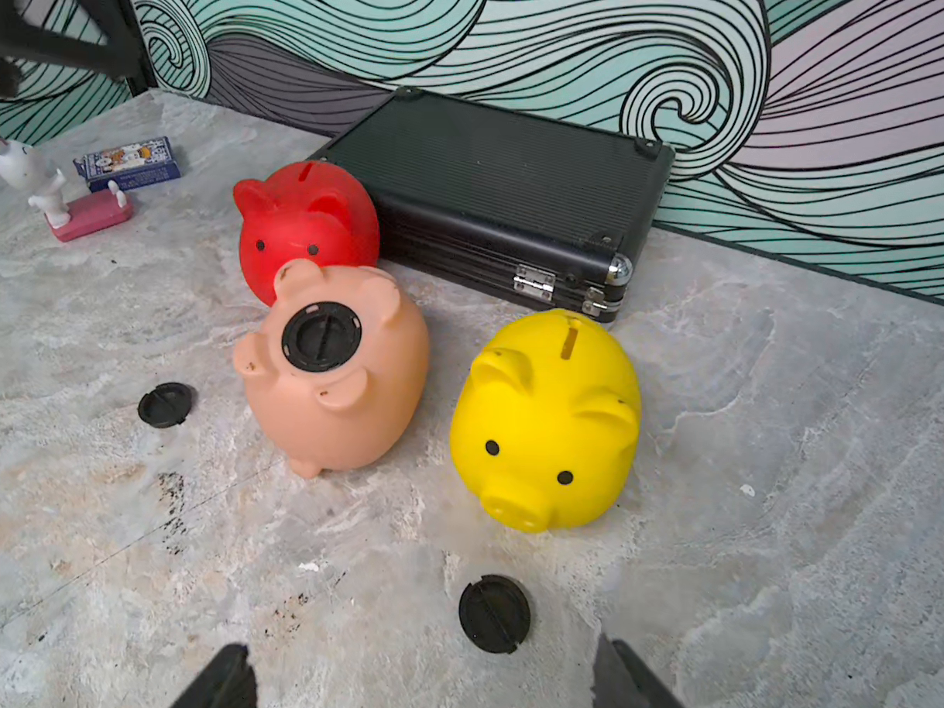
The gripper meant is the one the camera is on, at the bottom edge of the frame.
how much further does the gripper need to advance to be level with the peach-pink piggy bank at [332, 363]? About 18.5 centimetres.
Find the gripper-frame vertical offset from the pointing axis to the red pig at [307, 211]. 2.0 centimetres up.
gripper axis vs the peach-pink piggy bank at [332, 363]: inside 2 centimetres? No.
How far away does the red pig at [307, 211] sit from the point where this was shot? About 35.5 centimetres.
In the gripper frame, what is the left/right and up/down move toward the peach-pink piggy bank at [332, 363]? 4.3 centimetres left, 3.1 centimetres down.
